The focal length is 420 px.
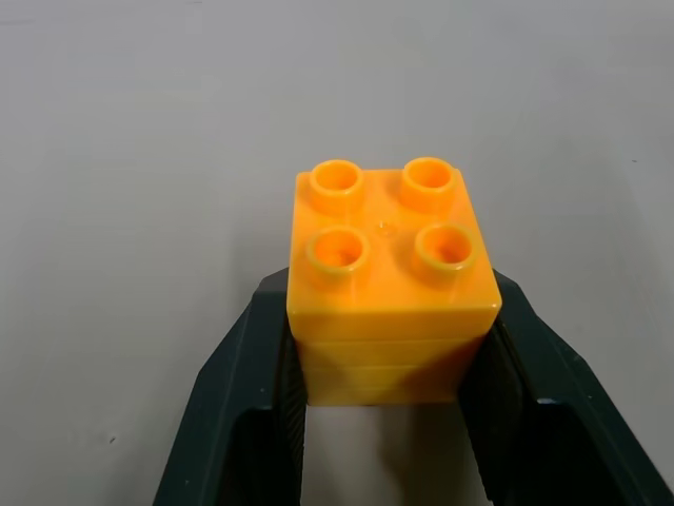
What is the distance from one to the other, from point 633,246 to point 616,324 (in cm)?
3.3

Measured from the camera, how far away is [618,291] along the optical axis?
0.11 m

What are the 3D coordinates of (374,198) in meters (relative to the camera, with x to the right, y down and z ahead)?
(0.007, -0.010, 0.079)

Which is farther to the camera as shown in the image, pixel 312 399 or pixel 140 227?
pixel 140 227

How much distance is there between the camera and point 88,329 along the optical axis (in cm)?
10.0

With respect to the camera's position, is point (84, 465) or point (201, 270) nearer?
point (84, 465)

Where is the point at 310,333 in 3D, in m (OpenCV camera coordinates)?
(-0.004, 0.013, 0.067)

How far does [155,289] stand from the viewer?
0.11m

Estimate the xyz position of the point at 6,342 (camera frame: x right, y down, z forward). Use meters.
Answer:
(-0.078, 0.021, 0.096)

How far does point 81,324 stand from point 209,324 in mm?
32

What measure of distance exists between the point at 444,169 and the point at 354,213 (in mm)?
19

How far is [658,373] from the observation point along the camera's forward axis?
93 mm

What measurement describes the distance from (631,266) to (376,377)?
86 millimetres

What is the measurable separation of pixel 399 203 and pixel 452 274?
0.069 feet

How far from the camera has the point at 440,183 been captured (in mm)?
79

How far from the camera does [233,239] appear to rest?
117 mm

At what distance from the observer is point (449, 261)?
0.07 metres

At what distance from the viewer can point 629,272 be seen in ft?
0.37

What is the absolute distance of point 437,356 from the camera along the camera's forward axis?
0.07m

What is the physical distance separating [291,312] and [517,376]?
35mm

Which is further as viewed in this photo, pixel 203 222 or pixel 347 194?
pixel 203 222
